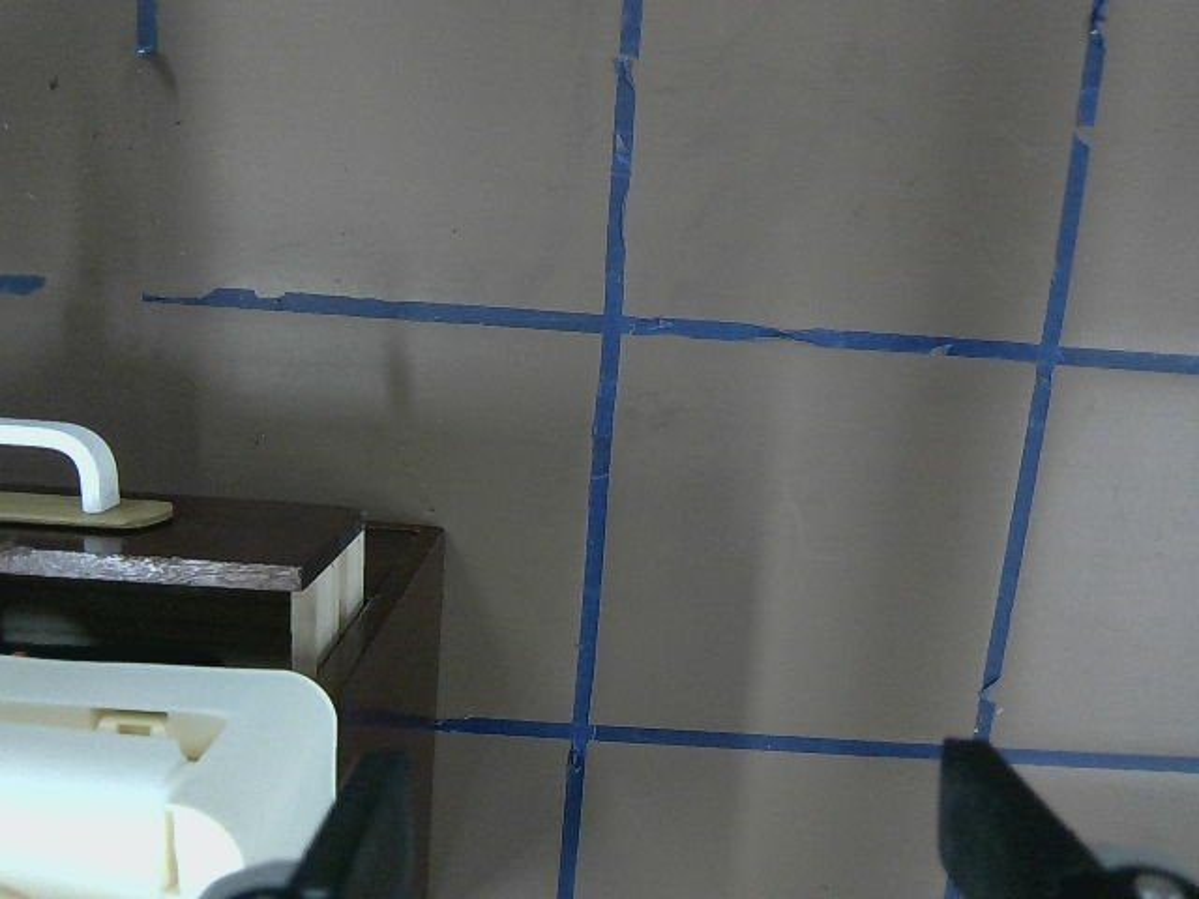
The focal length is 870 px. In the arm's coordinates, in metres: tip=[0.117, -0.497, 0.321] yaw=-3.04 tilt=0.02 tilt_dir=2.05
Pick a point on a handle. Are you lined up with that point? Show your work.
Handle: at (94, 459)
Going straight down, the gripper lands at: (621, 475)
Offset right in the image ≈ -0.218 m
Offset up in the image ≈ 0.032 m
Image right, in the arm's axes = (cos(yaw), sin(yaw)) = (cos(-3.04), sin(-3.04)) = (-0.995, -0.101)
Image up, in the arm's axes = (-sin(yaw), cos(yaw)) = (0.101, -0.995)
Move = offset right · image right + offset up · image up = -0.218 · (-0.995, -0.101) + 0.032 · (0.101, -0.995) = (0.220, -0.010) m
Goal = tip + move = (0.117, -0.497) + (0.220, -0.010) = (0.337, -0.507) m
Length of the move = √(0.220² + (-0.010)²) = 0.220 m
Lined up (within 0.02 m)? 0.220 ≥ 0.02, so no
